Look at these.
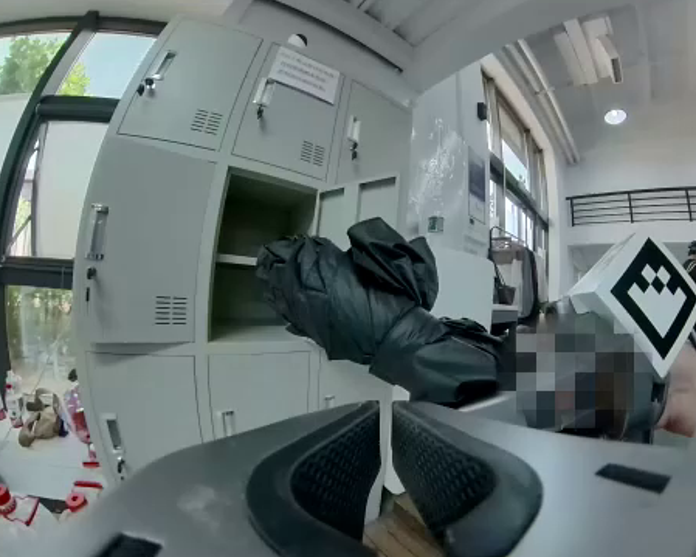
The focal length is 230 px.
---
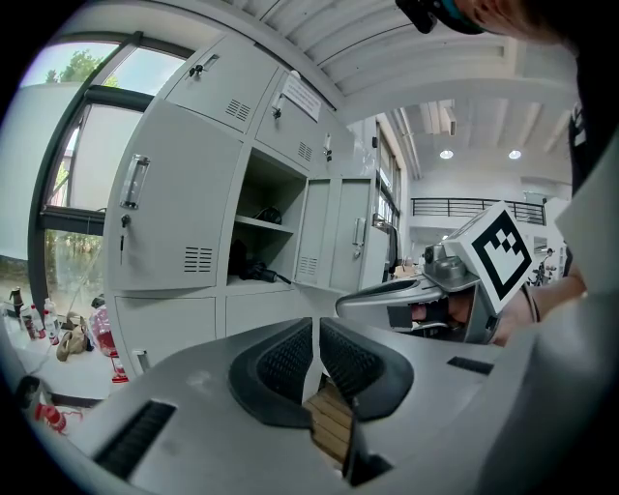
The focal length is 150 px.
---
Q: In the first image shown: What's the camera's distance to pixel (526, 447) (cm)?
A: 4.8 cm
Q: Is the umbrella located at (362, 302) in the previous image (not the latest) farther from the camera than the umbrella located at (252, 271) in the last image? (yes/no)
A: No
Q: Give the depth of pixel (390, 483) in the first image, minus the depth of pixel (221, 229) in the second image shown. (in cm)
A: 38.0 cm
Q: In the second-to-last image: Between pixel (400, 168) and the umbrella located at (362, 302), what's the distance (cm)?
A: 76.2 cm
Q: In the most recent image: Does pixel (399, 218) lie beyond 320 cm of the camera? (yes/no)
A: Yes
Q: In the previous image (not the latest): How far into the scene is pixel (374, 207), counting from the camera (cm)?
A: 53.1 cm
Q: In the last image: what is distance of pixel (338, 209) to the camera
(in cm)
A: 49.8 cm
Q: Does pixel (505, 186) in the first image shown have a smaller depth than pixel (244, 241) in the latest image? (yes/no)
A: No
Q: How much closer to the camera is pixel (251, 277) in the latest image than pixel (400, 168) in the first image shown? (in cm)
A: 30.4 cm
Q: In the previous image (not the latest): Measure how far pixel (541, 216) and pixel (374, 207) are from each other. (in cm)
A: 532.0 cm
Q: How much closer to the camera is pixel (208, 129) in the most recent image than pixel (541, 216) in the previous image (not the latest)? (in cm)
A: 361.2 cm
